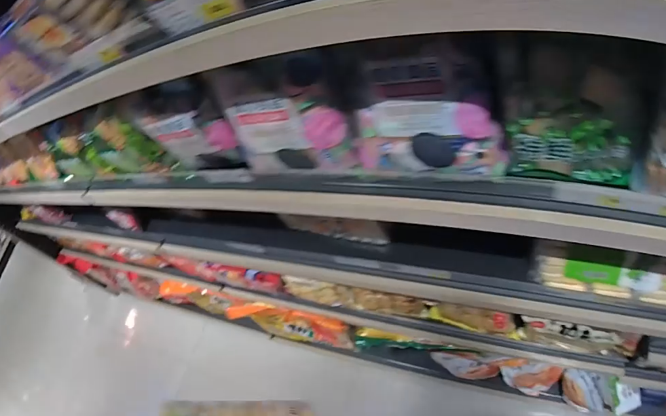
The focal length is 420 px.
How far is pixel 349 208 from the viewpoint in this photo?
727 millimetres

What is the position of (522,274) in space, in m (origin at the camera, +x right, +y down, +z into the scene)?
(0.328, 0.101, 0.657)

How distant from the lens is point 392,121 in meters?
0.43

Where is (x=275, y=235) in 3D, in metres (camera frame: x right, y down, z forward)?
(-0.127, 0.060, 0.911)

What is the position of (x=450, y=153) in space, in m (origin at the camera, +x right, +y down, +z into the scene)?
(0.129, -0.060, 0.442)

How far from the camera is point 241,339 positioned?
1.69m

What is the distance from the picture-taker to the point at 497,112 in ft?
1.33

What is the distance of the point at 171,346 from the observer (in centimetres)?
194.1

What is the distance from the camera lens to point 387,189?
548 mm

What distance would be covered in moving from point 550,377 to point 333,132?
0.97 metres

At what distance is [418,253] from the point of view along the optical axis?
2.536 feet

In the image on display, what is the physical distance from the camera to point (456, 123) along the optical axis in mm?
411

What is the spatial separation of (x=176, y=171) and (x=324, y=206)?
27.0 cm

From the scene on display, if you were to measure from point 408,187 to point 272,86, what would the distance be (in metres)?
0.21

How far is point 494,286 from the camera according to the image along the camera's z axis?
70.2 cm

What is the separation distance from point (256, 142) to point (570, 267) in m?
0.51
